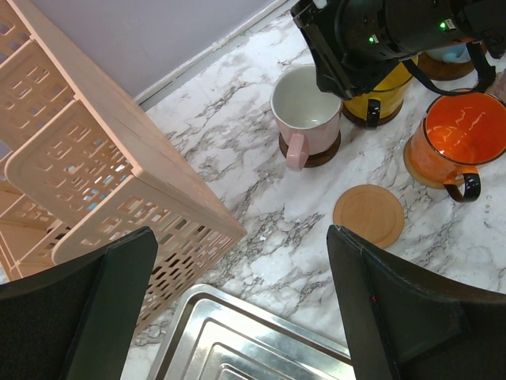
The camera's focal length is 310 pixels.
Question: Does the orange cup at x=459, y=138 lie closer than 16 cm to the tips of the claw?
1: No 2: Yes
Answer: 1

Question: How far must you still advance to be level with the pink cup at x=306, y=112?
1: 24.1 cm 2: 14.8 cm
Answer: 1

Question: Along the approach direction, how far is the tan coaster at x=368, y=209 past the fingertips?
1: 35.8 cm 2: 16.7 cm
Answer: 2

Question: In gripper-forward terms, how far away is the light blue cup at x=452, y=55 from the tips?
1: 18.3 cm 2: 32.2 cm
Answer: 2

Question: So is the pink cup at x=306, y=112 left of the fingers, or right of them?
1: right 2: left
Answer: 1

